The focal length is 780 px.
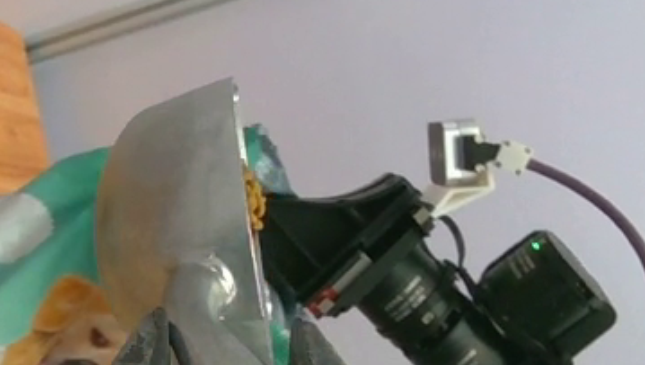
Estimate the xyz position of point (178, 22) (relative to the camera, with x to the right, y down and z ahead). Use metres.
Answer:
(-0.198, -0.217, 1.058)

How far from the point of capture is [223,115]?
0.189m

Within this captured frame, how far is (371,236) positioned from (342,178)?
0.532 metres

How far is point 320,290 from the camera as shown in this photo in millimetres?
473

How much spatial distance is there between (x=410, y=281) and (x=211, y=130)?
31.9 centimetres

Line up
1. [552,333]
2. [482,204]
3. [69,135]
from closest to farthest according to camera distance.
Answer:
[552,333], [482,204], [69,135]

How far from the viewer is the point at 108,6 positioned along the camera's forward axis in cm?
103.1

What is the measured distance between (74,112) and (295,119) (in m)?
0.312

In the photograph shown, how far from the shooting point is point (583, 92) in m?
0.989

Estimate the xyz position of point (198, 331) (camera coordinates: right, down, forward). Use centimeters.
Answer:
(-2.3, 2.7, 13.9)

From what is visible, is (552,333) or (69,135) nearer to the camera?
(552,333)

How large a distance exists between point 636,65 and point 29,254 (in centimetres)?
79.5

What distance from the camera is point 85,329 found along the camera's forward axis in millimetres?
430

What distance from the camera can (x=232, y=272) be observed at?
0.167 metres

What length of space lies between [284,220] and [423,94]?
22.09 inches

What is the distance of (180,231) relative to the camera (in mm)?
177

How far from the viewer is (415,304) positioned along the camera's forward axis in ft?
1.603

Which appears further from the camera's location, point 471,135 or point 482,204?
point 482,204

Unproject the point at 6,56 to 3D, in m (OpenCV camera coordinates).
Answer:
(-0.407, -0.162, 0.971)

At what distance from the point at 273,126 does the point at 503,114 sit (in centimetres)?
29.0

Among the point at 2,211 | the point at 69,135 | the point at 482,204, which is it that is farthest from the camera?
the point at 69,135

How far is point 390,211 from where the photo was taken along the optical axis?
19.04 inches

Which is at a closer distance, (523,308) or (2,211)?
(2,211)
